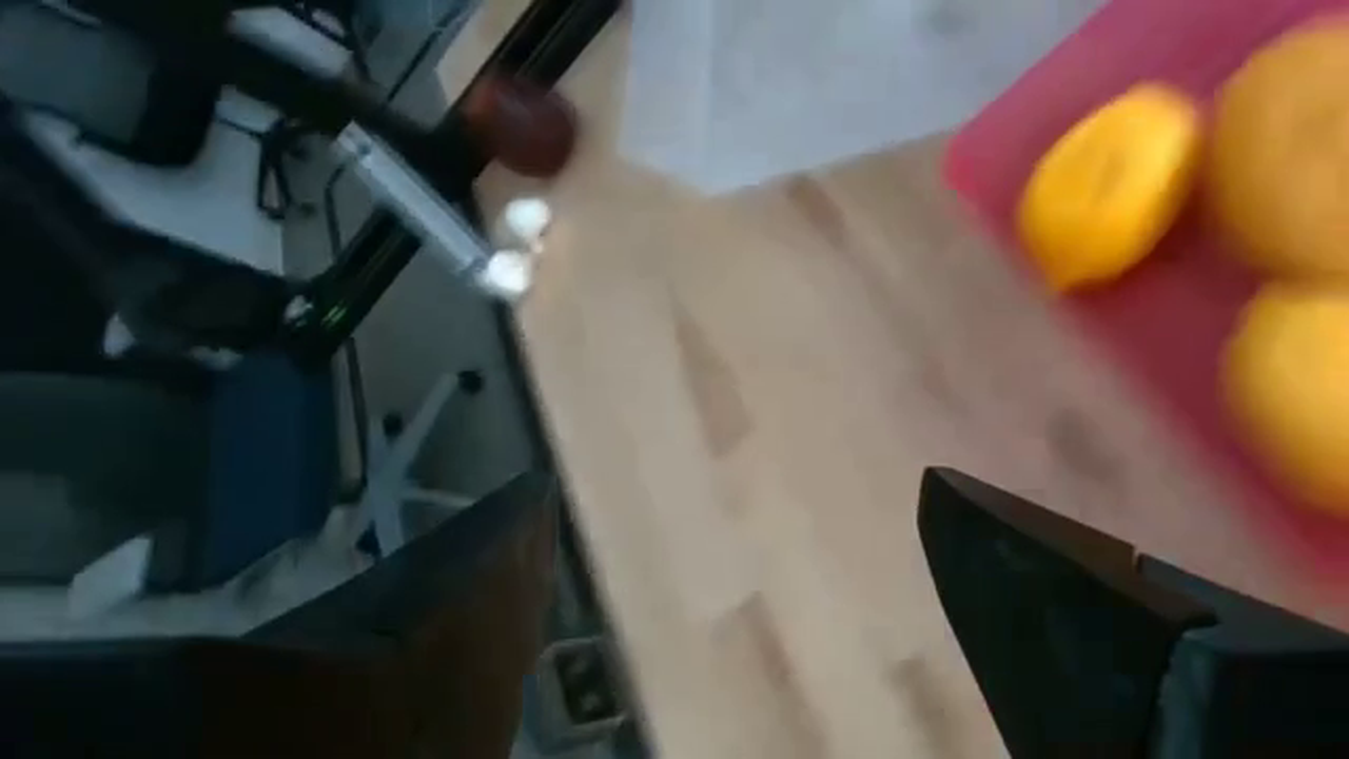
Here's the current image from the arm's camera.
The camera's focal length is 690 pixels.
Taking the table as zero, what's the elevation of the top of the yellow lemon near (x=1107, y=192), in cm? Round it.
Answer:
5 cm.
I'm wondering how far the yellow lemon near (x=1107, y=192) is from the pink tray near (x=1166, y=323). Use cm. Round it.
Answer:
6 cm.
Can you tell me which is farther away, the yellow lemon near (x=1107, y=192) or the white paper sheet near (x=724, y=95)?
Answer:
The white paper sheet.
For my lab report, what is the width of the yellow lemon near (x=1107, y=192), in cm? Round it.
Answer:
5 cm.
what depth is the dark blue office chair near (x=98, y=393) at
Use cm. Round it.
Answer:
165 cm.
